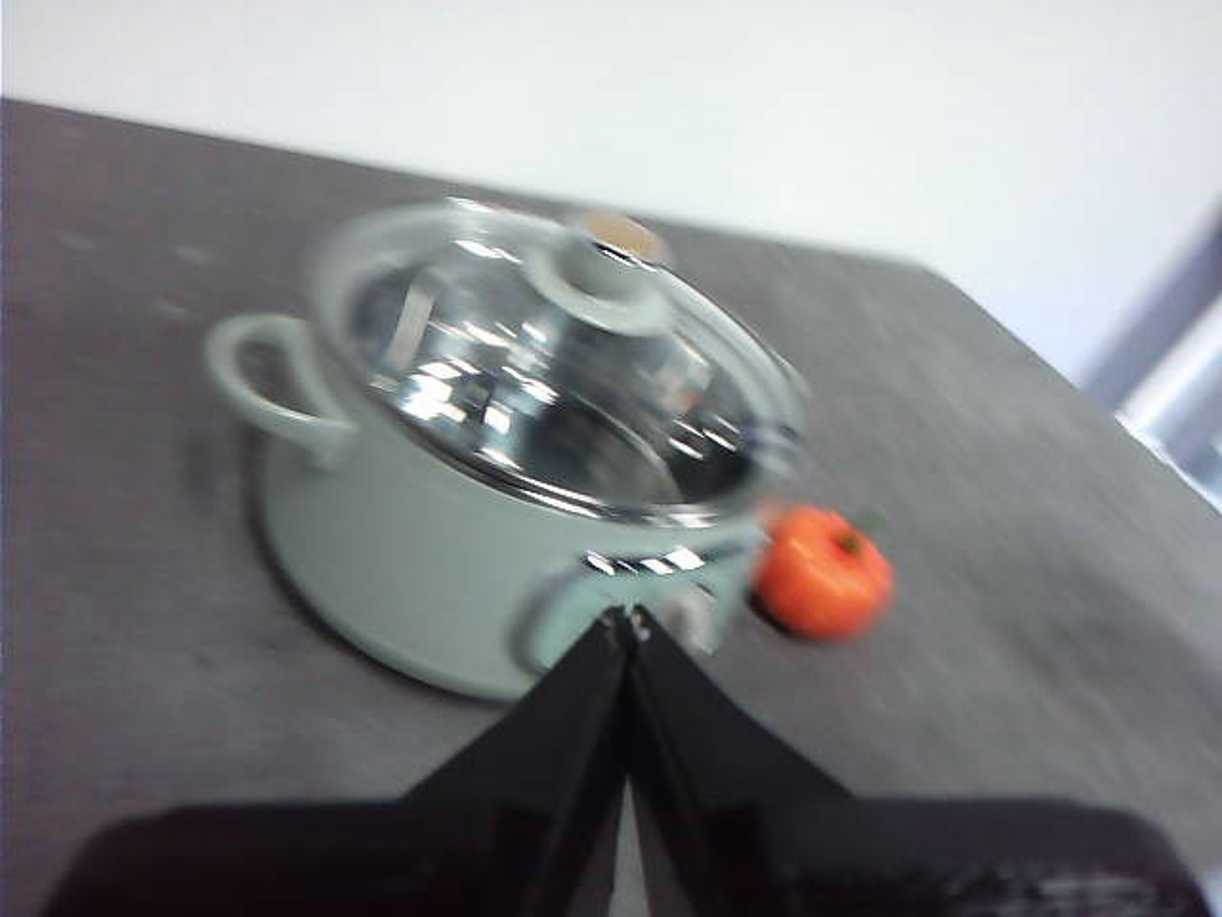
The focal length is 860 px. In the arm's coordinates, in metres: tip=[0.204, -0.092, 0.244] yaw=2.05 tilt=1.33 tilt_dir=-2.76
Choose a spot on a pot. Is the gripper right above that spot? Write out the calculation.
Pot: pixel (442, 554)
Where the gripper would land: below the image
Offset right in the image ≈ -0.023 m
Offset up in the image ≈ 0.163 m
Image right, in the arm's axes = (cos(yaw), sin(yaw)) = (cos(2.05), sin(2.05)) = (-0.461, 0.887)
Image up, in the arm's axes = (-sin(yaw), cos(yaw)) = (-0.887, -0.461)
Move = offset right * image right + offset up * image up = -0.023 * (-0.461, 0.887) + 0.163 * (-0.887, -0.461) = (-0.134, -0.096) m
New position = tip + move = (0.204, -0.092) + (-0.134, -0.096) = (0.070, -0.188) m
Length of the move = sqrt((-0.134)^2 + (-0.096)^2) = 0.165 m
Lined up (within 0.02 m)? 0.165 >= 0.02, so no
